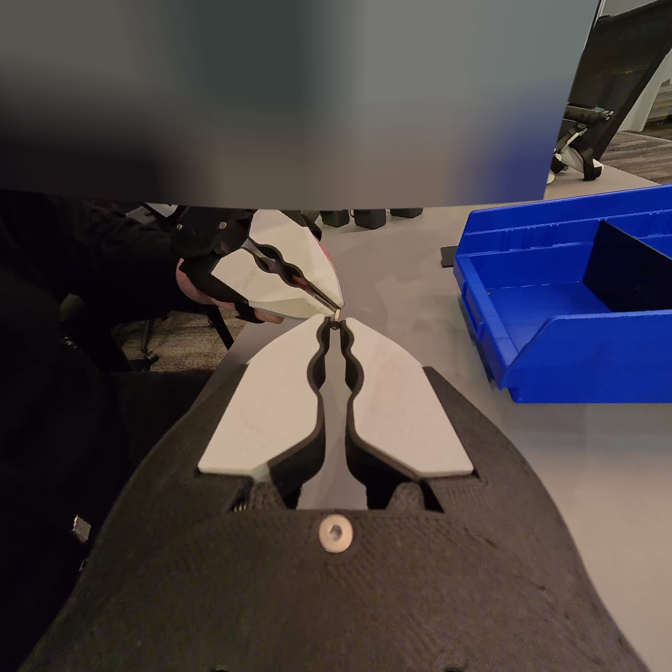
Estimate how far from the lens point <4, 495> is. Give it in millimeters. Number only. 161
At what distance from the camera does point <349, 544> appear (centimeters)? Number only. 5.0
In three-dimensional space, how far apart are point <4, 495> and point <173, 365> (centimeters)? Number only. 153.1
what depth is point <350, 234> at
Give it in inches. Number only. 25.2
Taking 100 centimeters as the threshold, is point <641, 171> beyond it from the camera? yes
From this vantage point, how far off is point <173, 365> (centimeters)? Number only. 152.5
